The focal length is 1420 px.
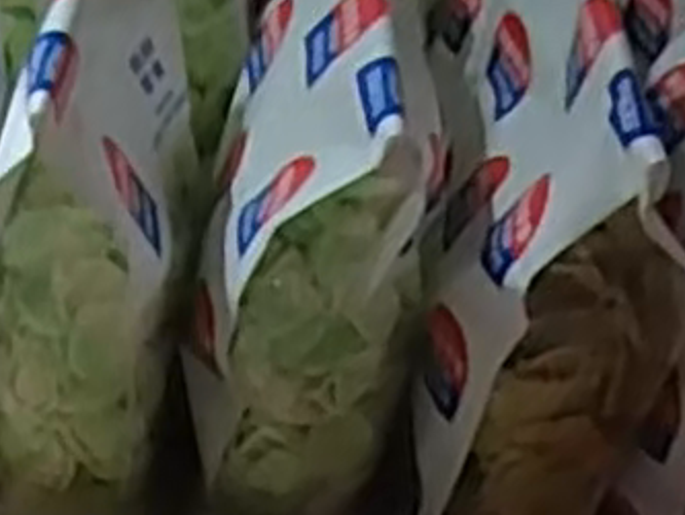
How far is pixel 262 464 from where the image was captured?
79.8 centimetres

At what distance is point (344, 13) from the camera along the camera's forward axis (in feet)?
2.546

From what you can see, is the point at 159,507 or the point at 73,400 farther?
the point at 159,507

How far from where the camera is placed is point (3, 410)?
74.7cm

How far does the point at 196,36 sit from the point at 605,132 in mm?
371

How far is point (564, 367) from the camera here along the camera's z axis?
751 mm

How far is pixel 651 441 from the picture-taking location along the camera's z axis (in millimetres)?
816

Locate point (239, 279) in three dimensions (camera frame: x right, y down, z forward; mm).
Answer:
(-52, 11, 726)

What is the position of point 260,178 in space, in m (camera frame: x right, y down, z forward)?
(-0.045, -0.043, 0.774)

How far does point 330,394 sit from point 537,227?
0.146 metres

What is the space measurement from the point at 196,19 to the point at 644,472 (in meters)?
0.413

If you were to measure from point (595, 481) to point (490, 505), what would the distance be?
5.7 cm

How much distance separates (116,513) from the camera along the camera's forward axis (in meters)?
0.793

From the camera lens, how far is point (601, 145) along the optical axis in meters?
0.688

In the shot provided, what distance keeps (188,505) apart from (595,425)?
0.232 meters

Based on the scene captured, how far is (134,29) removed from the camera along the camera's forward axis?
796 mm

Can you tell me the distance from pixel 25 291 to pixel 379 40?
0.218 metres

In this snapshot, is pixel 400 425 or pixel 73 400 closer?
pixel 73 400

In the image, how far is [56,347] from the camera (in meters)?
0.714

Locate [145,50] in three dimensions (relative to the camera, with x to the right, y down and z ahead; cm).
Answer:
(-11.2, -11.8, 81.3)

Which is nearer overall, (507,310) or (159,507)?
(507,310)
